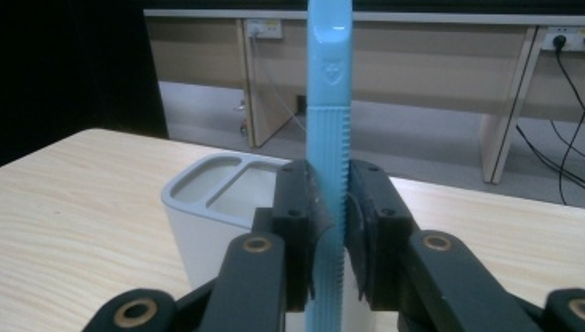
How far is pixel (x=471, y=149) from where the picture was taken (m)? About 1.92 m
How far is pixel (x=2, y=107) from where the picture was taken (m)? About 1.08 m
How far is pixel (x=442, y=64) from where the picture was taken (m)? About 1.41 m
